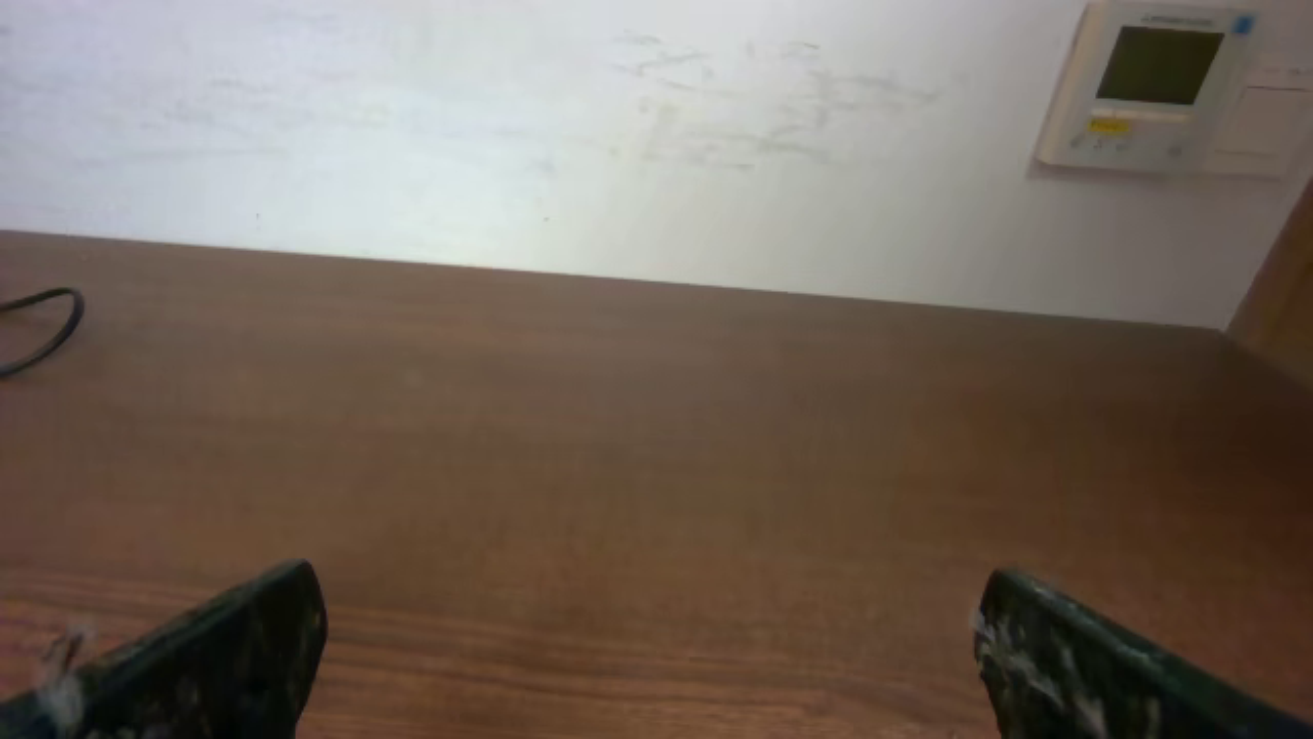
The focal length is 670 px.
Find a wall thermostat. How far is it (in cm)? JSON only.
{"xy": [1166, 83], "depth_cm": 52.8}
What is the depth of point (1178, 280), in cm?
62.4
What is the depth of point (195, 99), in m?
0.558
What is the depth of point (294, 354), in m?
0.473
